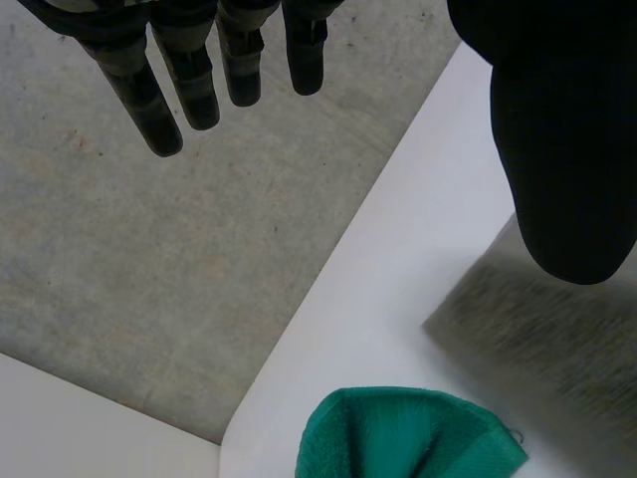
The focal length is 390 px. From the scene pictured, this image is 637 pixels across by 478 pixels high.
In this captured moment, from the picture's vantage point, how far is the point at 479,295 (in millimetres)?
278

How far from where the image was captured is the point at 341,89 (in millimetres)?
619

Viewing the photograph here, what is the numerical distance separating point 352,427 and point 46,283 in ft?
1.799

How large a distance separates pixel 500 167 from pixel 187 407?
586mm

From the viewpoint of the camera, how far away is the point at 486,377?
0.235 m

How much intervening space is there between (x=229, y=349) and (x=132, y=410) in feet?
0.560

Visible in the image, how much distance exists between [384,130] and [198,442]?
1.919 feet

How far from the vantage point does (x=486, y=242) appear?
30.1 centimetres

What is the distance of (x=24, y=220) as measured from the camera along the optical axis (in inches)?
21.73

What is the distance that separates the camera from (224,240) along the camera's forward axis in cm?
61.4

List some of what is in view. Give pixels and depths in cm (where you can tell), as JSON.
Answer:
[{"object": "green cloth", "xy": [408, 438], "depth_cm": 21.6}, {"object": "grey towel", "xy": [536, 340]}]

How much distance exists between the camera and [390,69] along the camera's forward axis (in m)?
0.631

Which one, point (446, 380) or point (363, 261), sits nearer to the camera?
point (446, 380)

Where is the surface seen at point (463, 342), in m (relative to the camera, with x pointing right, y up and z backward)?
(0.099, -0.069, -0.268)

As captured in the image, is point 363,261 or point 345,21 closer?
point 363,261

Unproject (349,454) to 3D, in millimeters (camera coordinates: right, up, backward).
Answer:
(17, -119, -218)

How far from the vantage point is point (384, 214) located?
0.528m
